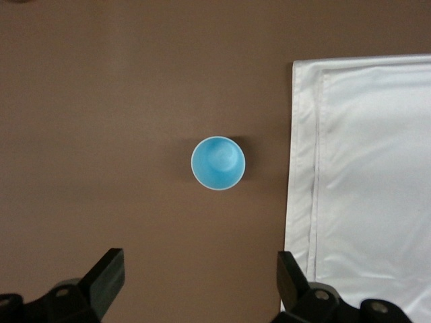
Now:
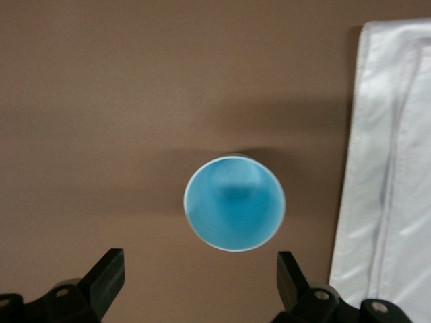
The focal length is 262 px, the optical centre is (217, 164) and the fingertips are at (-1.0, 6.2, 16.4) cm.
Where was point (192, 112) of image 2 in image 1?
[195, 115]
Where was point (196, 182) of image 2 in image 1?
[198, 154]
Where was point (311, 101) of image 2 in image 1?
[266, 106]
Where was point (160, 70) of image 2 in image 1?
[175, 91]
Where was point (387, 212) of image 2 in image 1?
[317, 174]
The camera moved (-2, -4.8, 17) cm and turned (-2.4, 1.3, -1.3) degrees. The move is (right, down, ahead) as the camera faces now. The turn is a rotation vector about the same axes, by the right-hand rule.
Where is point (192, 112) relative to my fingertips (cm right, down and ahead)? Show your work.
Match in image 1: (195, 115)
Lens distortion: small
With the camera's turn undone = (195, 115) rotated by (2.4, -1.3, 1.3) degrees = (190, 103)
Parallax in y = 103 - 112 = -9 px, too small to triangulate
Depth ~ 27.0 cm
Right of the camera = (x - centre x) * depth / focal length = (192 - 217) * 27.0 / 262 = -2.6 cm
Down from the camera = (y - centre y) * depth / focal length = (112 - 164) * 27.0 / 262 = -5.4 cm
From the fingertips = (right, down, depth) - fingertips = (-2.6, -5.4, 27.0) - (-1.0, 6.2, 16.4) = (-1.6, -11.6, 10.6) cm
Would closing now pinch that exact spot? no
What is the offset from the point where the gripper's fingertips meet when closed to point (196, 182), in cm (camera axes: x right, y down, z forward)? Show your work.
Match in image 1: (198, 154)
Lens distortion: small
With the camera's turn undone = (198, 154) rotated by (2.4, -1.3, 1.3) degrees = (192, 142)
Parallax in y = 142 - 182 = -40 px
Pixels from centre = 142 - 164 = -22 px
Depth = (focal length * move down - pixels from centre * move ahead) / parallax = (262 * (-4.8) - (-22) * 17) / (-40) = (-1257.6 - (-374)) / (-40) = -883.6 / (-40) = 22.1 cm
Right of the camera = (x - centre x) * depth / focal length = (196 - 217) * 22.1 / 262 = -1.8 cm
Down from the camera = (y - centre y) * depth / focal length = (182 - 164) * 22.1 / 262 = 1.5 cm
From the fingertips = (right, down, depth) - fingertips = (-1.8, 1.5, 22.1) - (-1.0, 6.2, 16.4) = (-0.8, -4.7, 5.7) cm
Would closing now pinch that exact spot? no
